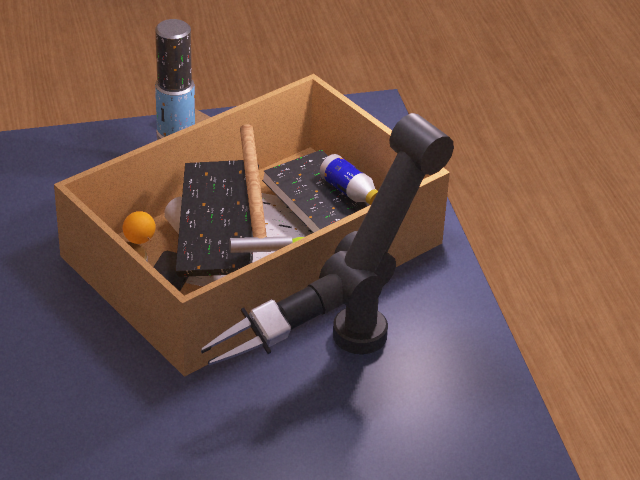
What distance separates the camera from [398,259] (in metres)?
3.046

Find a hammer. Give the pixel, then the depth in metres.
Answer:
[255,204], 2.952 metres

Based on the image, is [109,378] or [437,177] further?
[437,177]

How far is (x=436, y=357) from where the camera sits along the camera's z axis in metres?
2.870

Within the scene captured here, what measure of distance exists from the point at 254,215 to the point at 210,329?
10.11 inches

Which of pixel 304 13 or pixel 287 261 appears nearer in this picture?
pixel 287 261

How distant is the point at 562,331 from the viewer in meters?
3.903

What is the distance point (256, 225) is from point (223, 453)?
1.487ft

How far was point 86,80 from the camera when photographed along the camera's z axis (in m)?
4.649

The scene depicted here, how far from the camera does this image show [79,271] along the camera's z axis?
3.003 m

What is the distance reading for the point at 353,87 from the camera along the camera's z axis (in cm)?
466.6

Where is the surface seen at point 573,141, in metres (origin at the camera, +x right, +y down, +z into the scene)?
(0.698, -0.271, 4.498)

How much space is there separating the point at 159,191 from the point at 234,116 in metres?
0.204

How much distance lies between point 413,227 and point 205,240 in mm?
386

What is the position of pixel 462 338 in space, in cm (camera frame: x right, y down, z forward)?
(25.4, 17.6, 291.0)

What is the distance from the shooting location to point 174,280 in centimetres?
298.8

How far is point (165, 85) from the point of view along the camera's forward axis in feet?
10.113

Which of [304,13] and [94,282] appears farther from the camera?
[304,13]
